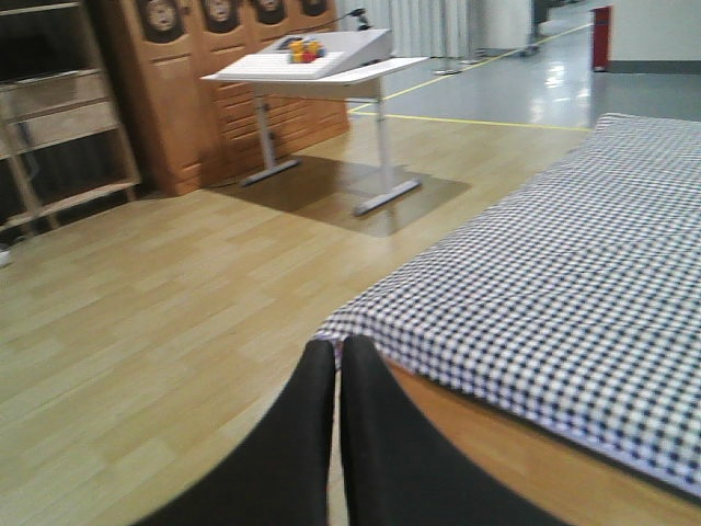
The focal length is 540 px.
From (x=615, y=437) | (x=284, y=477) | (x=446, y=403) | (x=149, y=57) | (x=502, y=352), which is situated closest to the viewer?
(x=284, y=477)

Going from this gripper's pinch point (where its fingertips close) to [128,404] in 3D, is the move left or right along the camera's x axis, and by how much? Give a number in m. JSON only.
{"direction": "left", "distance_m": 0.627}

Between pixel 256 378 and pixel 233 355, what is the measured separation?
15.8 centimetres

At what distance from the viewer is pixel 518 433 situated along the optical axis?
82.9 cm

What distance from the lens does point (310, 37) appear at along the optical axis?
2942 mm

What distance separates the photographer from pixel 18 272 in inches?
103.41

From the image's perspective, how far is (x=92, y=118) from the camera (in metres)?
3.08

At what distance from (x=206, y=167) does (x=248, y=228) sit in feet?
2.90

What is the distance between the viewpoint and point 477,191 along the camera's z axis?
284.2 centimetres

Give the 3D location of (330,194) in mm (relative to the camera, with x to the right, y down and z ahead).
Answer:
(-46, -261, 3067)

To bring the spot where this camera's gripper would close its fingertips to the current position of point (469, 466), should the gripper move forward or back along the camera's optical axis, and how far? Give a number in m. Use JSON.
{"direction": "back", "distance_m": 0.049}

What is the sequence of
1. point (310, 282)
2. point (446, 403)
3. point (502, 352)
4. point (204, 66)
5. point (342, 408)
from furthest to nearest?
point (204, 66), point (310, 282), point (446, 403), point (502, 352), point (342, 408)

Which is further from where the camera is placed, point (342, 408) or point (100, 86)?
point (100, 86)

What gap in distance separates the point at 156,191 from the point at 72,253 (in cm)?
88.4

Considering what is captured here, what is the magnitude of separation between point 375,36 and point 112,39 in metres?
1.52

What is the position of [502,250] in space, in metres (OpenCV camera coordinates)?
(0.339, 0.020, 1.126)

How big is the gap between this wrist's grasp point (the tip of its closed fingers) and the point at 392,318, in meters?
0.86

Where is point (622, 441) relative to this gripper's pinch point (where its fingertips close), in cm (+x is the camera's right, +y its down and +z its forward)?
(36.8, 23.0, 59.0)

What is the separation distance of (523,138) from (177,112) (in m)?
2.18

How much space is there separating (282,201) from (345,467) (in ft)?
9.81

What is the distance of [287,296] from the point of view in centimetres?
209.6

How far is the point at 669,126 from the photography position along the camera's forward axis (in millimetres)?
1713

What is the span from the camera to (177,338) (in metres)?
1.93

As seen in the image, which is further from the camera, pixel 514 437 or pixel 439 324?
pixel 439 324

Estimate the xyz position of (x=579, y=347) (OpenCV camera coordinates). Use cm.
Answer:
(36.1, 16.1, 81.9)

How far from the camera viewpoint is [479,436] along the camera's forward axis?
0.89 m

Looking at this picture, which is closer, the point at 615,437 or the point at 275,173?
the point at 615,437
